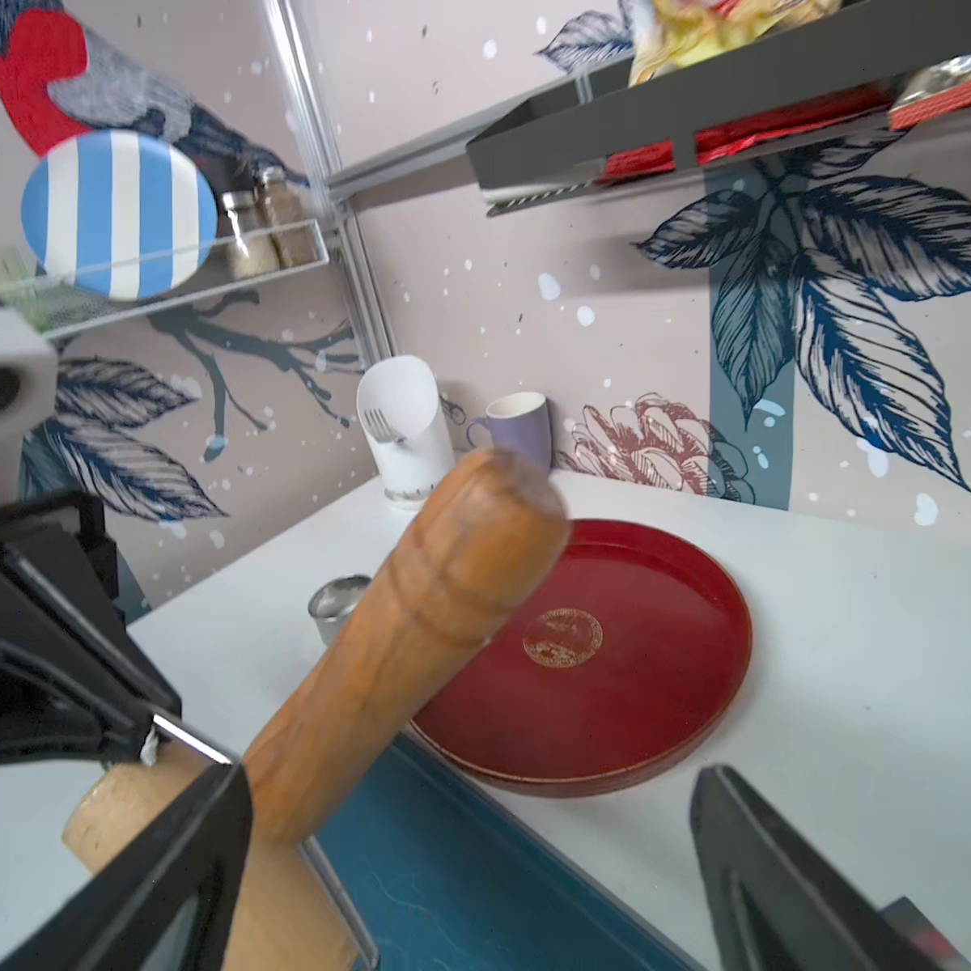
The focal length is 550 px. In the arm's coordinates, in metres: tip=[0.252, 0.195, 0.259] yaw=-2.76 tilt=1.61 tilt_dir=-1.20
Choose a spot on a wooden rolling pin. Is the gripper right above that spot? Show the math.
Wooden rolling pin: at (482, 544)
Spot straight below the gripper: below the image
Offset right in the image ≈ 0.007 m
Offset up in the image ≈ 0.022 m
Image right, in the arm's axes = (cos(yaw), sin(yaw)) = (cos(-2.76), sin(-2.76)) = (-0.928, -0.372)
Image up, in the arm's axes = (-sin(yaw), cos(yaw)) = (0.372, -0.928)
Move = offset right × image right + offset up × image up = 0.007 × (-0.928, -0.372) + 0.022 × (0.372, -0.928) = (0.002, -0.023) m
New position = tip + move = (0.252, 0.195) + (0.002, -0.023) = (0.254, 0.172) m
Length of the move = √(0.002² + (-0.023)²) = 0.023 m
Lined up (within 0.02 m)? 0.023 ≥ 0.02, so no
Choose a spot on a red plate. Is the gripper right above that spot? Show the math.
Red plate: at (607, 679)
Spot straight below the gripper: below the image
Offset right in the image ≈ 0.066 m
Offset up in the image ≈ 0.270 m
Image right, in the arm's axes = (cos(yaw), sin(yaw)) = (cos(-2.76), sin(-2.76)) = (-0.928, -0.372)
Image up, in the arm's axes = (-sin(yaw), cos(yaw)) = (0.372, -0.928)
Move = offset right × image right + offset up × image up = 0.066 × (-0.928, -0.372) + 0.270 × (0.372, -0.928) = (0.039, -0.275) m
New position = tip + move = (0.252, 0.195) + (0.039, -0.275) = (0.291, -0.080) m
Length of the move = √(0.039² + (-0.275)²) = 0.278 m
Lined up (within 0.02 m)? 0.278 ≥ 0.02, so no
